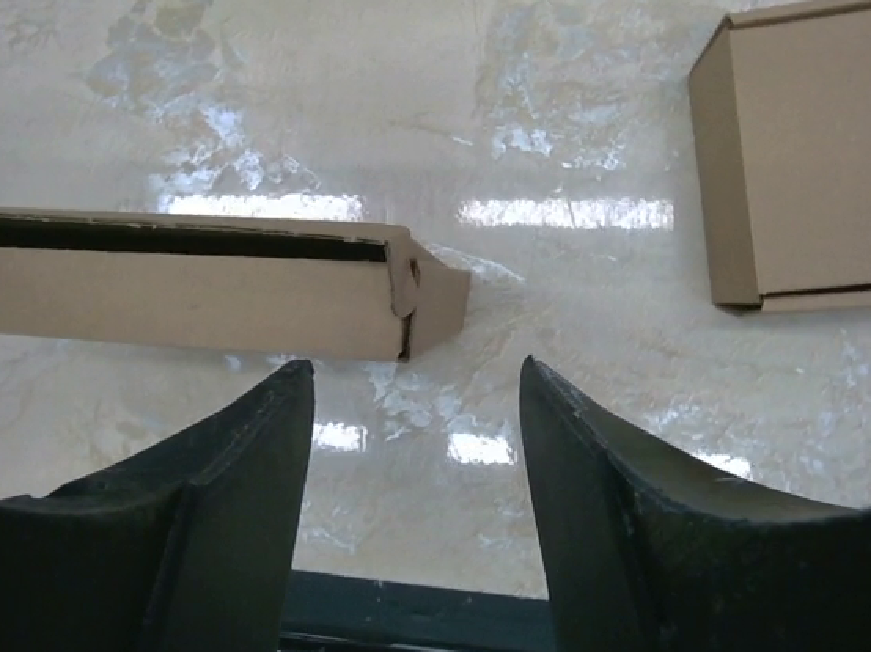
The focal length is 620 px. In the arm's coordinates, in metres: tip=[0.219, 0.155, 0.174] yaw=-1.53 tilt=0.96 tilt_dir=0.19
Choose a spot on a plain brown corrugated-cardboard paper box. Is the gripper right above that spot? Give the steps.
Plain brown corrugated-cardboard paper box: pixel (801, 88)
Going straight down, the gripper lands at: (485, 356)
Gap right in the image ≈ 0.125 m
Gap up in the image ≈ 0.101 m
Image right, in the arm's axes = (cos(yaw), sin(yaw)) = (cos(-1.53), sin(-1.53)) = (0.041, -0.999)
Image up, in the arm's axes = (-sin(yaw), cos(yaw)) = (0.999, 0.041)
Move = gap right × image right + gap up × image up = 0.125 × (0.041, -0.999) + 0.101 × (0.999, 0.041) = (0.106, -0.121) m
Target = tip + move = (0.219, 0.155) + (0.106, -0.121) = (0.325, 0.034) m
Distance to move = √(0.106² + (-0.121)²) = 0.161 m
Lined up (within 0.02 m)? 0.161 ≥ 0.02, so no
